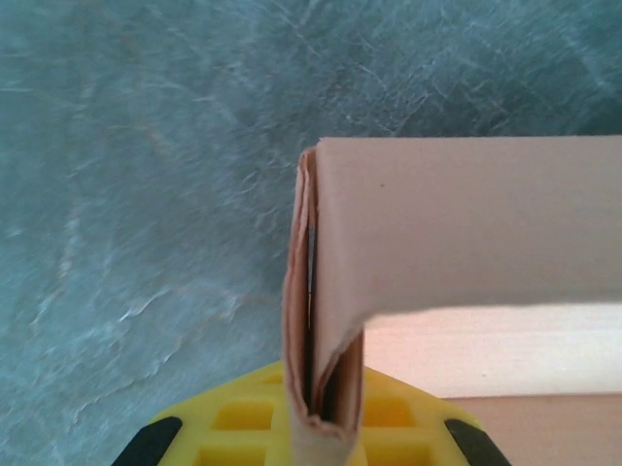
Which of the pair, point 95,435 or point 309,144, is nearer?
point 309,144

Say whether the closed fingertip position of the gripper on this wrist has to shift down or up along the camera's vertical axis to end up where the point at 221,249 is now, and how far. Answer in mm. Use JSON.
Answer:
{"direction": "up", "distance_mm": 30}

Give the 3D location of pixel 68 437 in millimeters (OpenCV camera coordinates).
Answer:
(-101, 87, 161)

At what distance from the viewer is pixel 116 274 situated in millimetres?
121

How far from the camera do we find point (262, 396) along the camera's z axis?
0.233 feet

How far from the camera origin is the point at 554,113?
3.69 inches

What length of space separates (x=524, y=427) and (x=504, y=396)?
0.034 ft

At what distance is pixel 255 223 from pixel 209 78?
1.60 inches

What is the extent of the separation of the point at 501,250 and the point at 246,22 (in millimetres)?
75

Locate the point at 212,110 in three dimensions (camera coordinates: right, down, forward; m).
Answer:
(-0.024, -0.031, 0.097)

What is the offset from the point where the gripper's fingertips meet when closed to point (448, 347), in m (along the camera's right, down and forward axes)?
(0.041, -0.001, 0.019)

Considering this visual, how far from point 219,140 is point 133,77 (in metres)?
0.025

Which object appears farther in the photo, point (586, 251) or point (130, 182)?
point (130, 182)

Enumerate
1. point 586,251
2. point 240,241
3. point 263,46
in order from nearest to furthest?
point 586,251, point 263,46, point 240,241

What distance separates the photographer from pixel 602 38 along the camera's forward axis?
0.282 feet

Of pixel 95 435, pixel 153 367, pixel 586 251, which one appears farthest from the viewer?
pixel 95 435

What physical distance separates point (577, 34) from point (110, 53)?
0.109 m

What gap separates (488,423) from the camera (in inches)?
5.00

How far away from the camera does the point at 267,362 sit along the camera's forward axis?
5.37 inches

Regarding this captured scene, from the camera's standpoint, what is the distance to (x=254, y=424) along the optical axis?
0.072 meters

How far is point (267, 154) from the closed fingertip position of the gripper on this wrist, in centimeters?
5.7

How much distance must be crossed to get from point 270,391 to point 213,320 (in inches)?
2.42

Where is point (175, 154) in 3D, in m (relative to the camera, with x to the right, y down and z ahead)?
(-0.035, -0.021, 0.103)

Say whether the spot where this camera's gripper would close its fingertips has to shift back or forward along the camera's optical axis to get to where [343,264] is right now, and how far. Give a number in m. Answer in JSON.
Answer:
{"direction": "back", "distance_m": 0.047}

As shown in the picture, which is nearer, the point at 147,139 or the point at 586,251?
the point at 586,251

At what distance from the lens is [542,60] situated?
89 millimetres

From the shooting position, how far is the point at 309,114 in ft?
0.316
